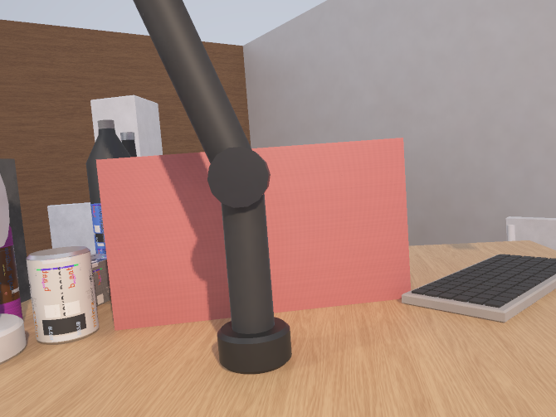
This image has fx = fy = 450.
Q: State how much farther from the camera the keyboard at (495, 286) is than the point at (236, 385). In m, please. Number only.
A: 0.199
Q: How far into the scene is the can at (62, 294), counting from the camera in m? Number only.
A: 0.529
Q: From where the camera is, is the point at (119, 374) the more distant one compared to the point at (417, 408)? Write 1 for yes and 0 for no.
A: 1
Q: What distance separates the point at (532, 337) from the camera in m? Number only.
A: 0.462
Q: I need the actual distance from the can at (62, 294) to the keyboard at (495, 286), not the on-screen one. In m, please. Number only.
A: 0.548
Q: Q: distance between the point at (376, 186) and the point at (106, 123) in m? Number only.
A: 0.531
